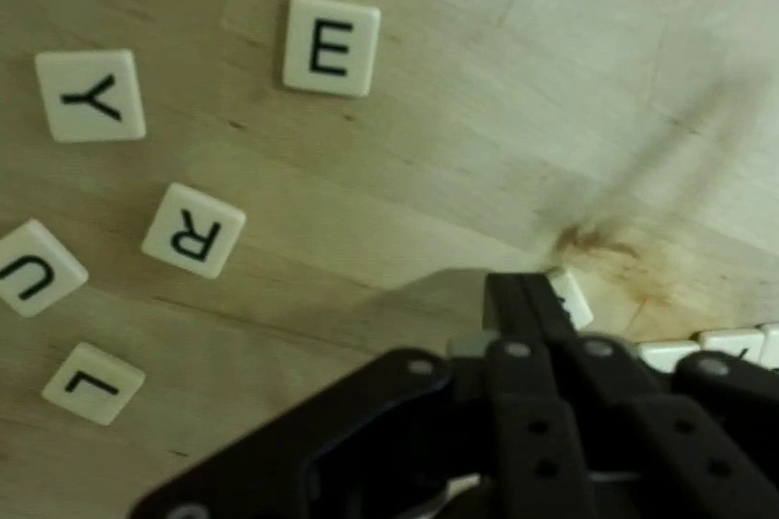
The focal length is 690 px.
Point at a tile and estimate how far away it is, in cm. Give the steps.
Location: (27, 268)
Opposite edges: (0, 240), (59, 299)
Size in the image = sqrt((59 - 0)^2 + (299 - 240)^2) = 83 px
Actual size ≈ 1.8 cm
Distance from the camera = focal length * actual size / size in the image = 690 * 1.8 / 83 = 15.0 cm
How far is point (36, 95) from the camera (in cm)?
14.7
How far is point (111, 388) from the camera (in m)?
0.178
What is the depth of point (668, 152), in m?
0.173
